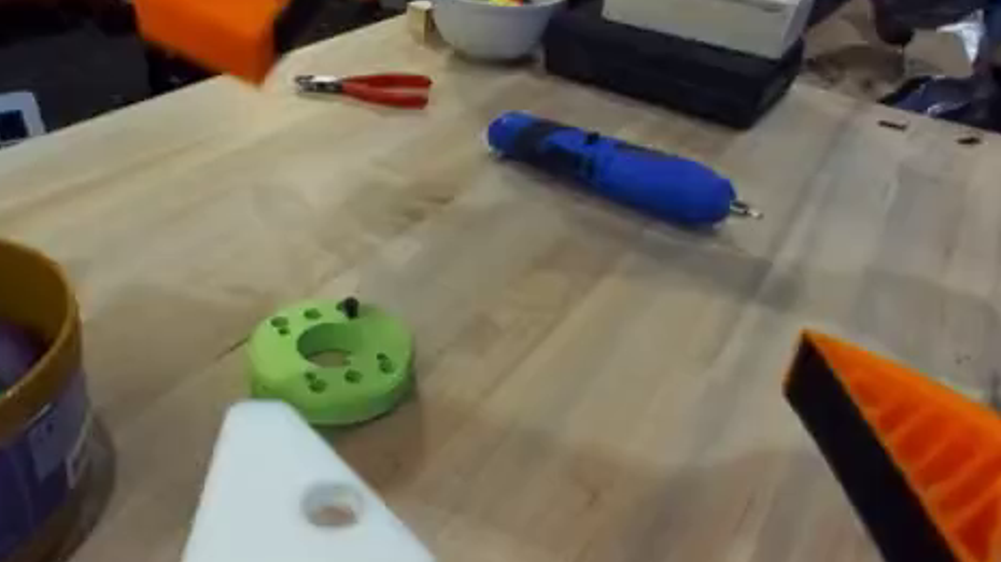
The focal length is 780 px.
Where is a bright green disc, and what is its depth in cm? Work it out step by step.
Position in the image: (347, 336)
Opposite edges: (251, 366), (412, 357)
Span in pixels = √((412 - 251)² + (366 - 357)²) = 161 px
True span ≈ 8.3 cm
Distance from the camera = focal length · true span / span in pixels = 780 · 8.3 / 161 = 40.2 cm
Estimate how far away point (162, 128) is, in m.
0.67
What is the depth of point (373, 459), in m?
0.38
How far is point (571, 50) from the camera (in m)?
0.82
